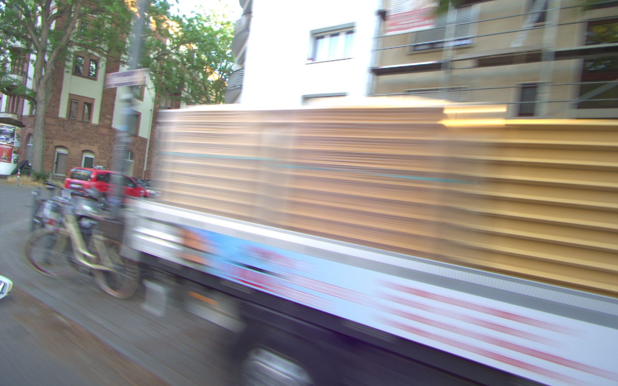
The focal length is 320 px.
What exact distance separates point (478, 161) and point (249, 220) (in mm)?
1513

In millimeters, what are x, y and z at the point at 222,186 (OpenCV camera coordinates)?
(-671, -113, 2418)

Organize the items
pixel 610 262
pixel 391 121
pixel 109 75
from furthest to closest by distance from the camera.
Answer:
pixel 109 75
pixel 391 121
pixel 610 262

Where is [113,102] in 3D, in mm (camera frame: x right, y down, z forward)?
(-18327, -8909, 29579)

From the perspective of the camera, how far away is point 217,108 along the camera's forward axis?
7.93 feet

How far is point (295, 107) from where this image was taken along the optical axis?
79.9 inches

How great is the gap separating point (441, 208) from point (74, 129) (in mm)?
35232

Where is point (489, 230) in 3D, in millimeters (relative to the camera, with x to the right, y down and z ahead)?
(795, 123, 1411)

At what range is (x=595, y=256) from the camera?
52.4 inches

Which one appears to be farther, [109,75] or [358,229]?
[109,75]

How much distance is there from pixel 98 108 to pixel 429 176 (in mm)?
35074

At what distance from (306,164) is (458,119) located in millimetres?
902

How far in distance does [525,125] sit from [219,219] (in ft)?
6.00

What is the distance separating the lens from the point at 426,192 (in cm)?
175

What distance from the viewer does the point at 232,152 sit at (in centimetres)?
239

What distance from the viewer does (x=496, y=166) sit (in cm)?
152

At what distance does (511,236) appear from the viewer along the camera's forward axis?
139 cm

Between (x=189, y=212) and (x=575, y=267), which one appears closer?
(x=575, y=267)

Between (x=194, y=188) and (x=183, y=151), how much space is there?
0.31 meters

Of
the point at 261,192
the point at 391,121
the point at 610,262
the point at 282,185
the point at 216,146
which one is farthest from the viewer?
the point at 216,146

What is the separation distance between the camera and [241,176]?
2.34 metres

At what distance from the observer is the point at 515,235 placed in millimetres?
1462
